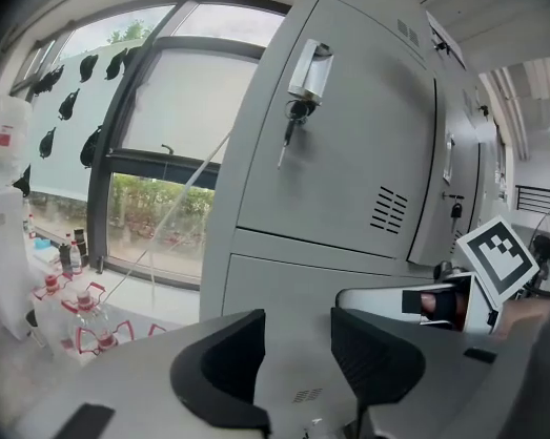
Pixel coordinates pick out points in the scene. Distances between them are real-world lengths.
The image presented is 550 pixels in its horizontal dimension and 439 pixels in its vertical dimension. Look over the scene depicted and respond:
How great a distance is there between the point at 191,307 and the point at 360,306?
0.97 metres

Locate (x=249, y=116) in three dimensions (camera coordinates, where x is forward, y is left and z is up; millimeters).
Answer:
(162, 30, 115)

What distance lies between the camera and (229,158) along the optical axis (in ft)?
0.55

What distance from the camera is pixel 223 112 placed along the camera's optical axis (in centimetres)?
79.3

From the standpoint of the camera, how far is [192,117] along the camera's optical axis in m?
0.78

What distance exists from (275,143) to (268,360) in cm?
32.8

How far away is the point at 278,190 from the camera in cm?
18.0

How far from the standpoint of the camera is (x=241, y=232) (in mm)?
180

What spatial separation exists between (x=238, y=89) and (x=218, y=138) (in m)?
0.32

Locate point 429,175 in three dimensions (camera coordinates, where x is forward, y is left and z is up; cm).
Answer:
(21.1, -28.2, 8.8)

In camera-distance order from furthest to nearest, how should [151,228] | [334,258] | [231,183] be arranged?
1. [151,228]
2. [334,258]
3. [231,183]

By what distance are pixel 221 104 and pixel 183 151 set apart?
33.3cm

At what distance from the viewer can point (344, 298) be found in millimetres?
133

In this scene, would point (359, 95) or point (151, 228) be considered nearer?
point (359, 95)

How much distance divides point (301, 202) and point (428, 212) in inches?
9.80

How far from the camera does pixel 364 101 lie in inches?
6.99

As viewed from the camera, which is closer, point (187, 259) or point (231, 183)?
point (231, 183)

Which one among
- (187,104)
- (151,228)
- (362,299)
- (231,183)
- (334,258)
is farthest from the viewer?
(151,228)

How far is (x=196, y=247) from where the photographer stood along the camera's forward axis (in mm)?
997

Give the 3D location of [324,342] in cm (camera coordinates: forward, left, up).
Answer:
(22.6, -8.2, -21.9)

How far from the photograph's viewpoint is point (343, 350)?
7.6 centimetres

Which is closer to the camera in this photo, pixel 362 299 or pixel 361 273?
pixel 362 299

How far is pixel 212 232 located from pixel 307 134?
0.514ft
